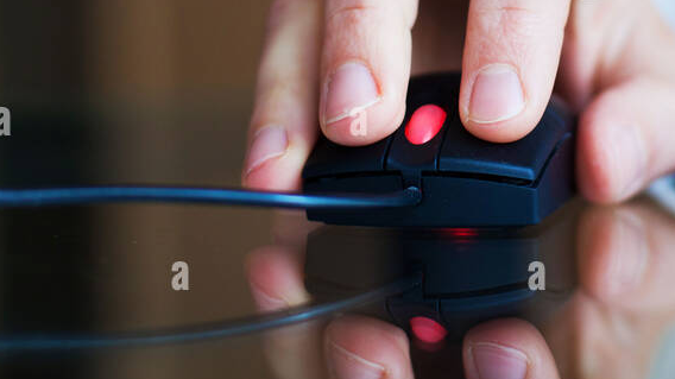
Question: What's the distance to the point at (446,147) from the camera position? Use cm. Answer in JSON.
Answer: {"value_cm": 32.2}

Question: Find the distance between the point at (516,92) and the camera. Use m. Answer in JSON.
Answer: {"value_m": 0.331}

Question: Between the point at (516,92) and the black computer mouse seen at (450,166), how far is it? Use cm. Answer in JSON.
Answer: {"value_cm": 2.7}

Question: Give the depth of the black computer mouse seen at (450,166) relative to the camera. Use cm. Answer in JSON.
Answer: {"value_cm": 31.7}

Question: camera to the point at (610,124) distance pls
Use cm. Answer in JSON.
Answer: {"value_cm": 35.6}

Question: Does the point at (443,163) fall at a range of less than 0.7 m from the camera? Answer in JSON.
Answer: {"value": true}

